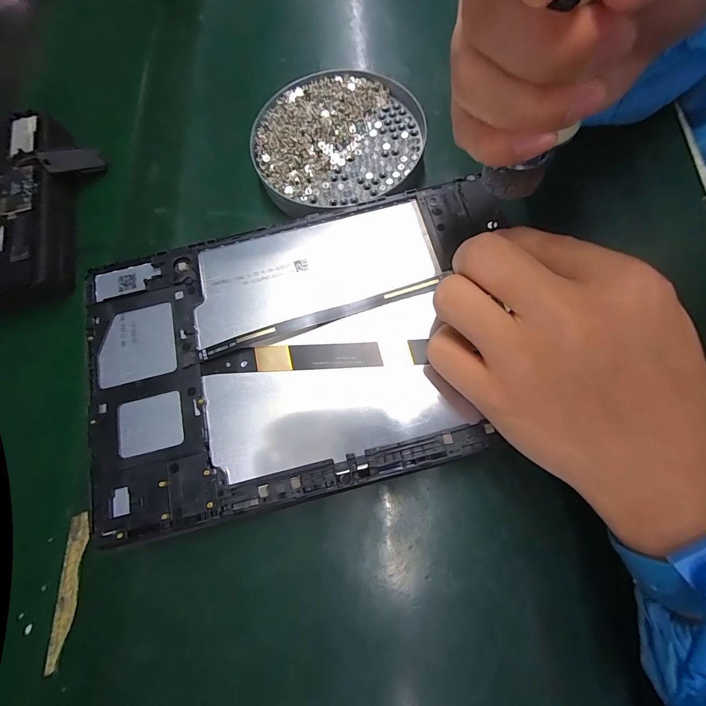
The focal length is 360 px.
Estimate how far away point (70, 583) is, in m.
0.179
